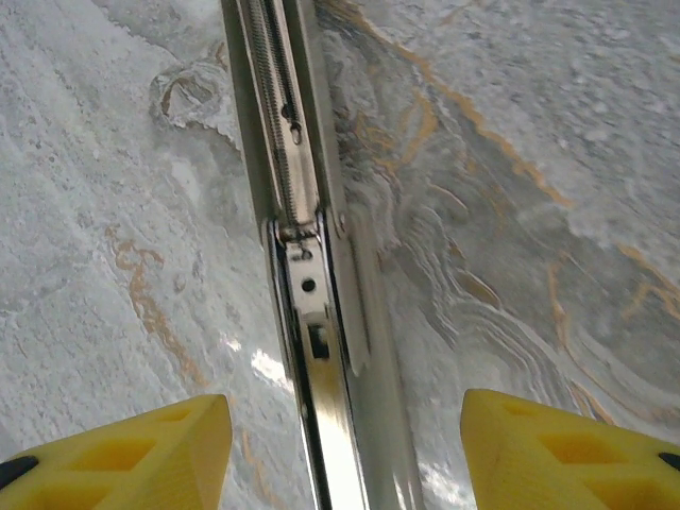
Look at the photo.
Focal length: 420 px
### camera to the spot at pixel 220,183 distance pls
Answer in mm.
roughly 146 millimeters

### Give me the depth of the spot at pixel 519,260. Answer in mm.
roughly 126 millimeters

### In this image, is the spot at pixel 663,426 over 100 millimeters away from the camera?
yes

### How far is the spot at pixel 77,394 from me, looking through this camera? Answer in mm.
roughly 170 millimeters

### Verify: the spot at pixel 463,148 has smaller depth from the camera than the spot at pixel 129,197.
yes

